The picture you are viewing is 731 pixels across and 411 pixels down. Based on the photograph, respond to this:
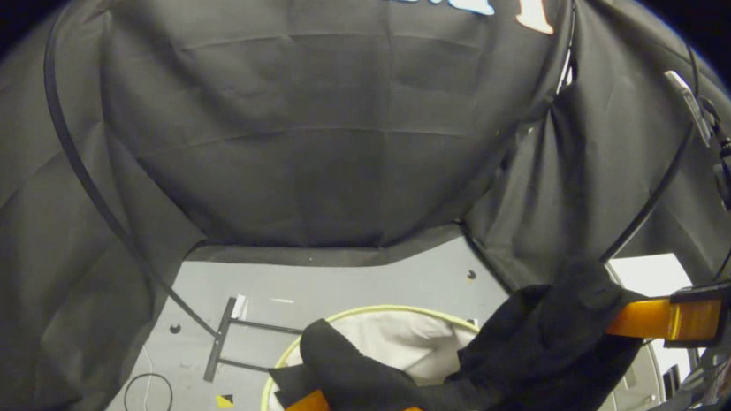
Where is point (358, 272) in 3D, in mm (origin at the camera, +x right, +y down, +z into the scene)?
(-26, 289, 1043)

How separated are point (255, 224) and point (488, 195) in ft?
3.267

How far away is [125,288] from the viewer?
65.1 centimetres

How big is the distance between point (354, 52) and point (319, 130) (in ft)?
0.974

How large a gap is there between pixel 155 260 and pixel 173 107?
62.9cm

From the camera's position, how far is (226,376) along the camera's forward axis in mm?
661

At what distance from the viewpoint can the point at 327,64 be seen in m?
0.717

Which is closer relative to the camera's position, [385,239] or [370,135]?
[370,135]

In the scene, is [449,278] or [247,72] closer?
[247,72]

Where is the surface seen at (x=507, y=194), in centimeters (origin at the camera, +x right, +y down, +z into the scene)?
(61.6, -7.4, 111.8)

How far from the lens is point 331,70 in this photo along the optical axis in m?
0.731

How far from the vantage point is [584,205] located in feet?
2.763

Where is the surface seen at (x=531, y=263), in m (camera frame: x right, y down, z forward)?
(0.717, 0.256, 1.035)

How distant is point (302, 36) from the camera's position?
2.143 feet

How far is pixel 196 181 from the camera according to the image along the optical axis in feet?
2.790

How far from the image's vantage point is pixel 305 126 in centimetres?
82.2

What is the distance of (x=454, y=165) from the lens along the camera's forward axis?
0.991 m

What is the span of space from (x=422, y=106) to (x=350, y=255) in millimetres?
691

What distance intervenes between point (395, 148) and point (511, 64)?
0.567 meters

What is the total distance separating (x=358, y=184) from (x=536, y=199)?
29.95 inches

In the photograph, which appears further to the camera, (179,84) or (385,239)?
(385,239)
